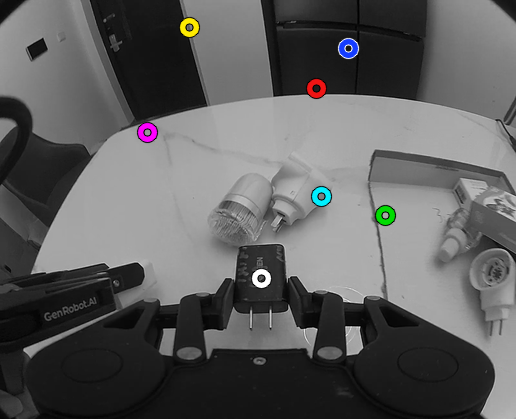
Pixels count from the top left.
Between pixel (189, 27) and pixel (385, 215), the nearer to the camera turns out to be pixel (385, 215).
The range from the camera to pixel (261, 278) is 13.8cm.
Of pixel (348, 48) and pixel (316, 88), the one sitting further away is pixel (316, 88).
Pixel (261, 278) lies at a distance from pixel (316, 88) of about 127.7cm.
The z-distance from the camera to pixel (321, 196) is 24.4cm.
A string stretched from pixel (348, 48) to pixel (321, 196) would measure 114.2cm.
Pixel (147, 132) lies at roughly 44.6cm from the camera.
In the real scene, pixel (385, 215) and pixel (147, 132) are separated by 46.9cm, point to point.
